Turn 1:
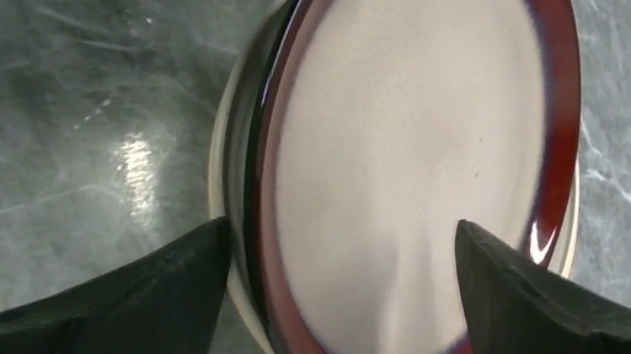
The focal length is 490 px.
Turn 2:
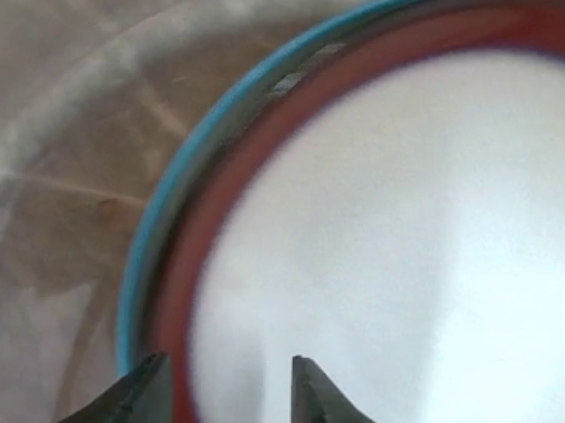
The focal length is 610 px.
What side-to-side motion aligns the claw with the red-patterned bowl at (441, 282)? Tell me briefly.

Something like 6.6 cm to the right.

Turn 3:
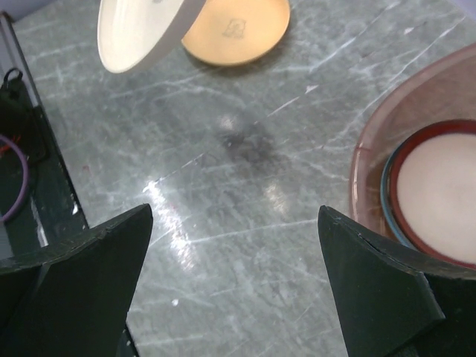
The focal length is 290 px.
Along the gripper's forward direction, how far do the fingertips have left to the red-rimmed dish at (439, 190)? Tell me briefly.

14.3 cm forward.

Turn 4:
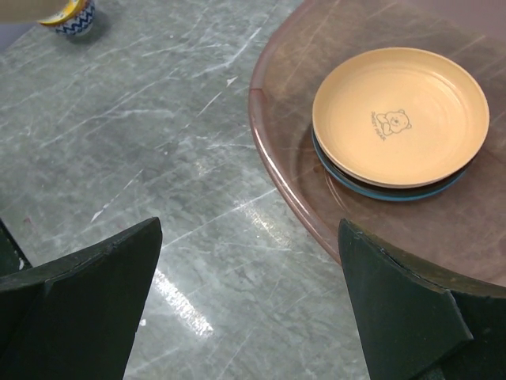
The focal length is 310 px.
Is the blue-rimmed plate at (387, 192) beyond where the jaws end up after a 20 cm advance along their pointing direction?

No

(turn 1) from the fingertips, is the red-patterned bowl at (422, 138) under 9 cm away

Yes

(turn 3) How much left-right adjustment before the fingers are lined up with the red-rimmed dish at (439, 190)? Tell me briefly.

Best guess: 25.2 cm to the right.

